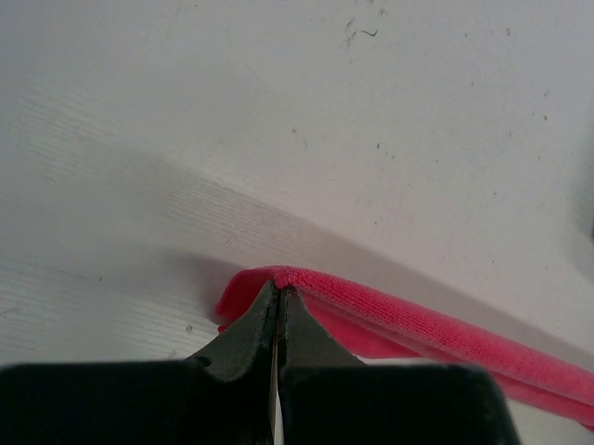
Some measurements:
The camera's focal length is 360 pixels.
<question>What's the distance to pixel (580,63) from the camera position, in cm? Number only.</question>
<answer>43.8</answer>
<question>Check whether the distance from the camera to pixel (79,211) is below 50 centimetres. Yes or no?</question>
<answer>yes</answer>
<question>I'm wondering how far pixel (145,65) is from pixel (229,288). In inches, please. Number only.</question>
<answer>5.7</answer>
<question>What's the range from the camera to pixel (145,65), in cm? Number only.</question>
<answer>21.4</answer>
